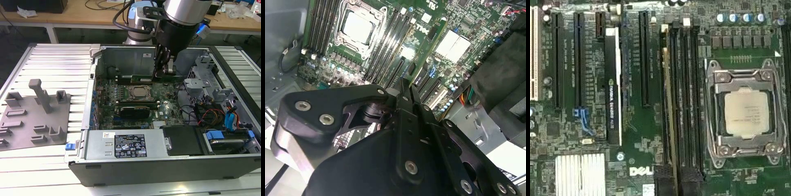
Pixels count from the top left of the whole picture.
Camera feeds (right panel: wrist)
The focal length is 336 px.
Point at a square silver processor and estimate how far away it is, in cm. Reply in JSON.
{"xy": [745, 112], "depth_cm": 32.2}
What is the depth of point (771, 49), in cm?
33.8
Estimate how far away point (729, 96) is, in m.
0.322
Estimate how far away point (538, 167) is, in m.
0.307
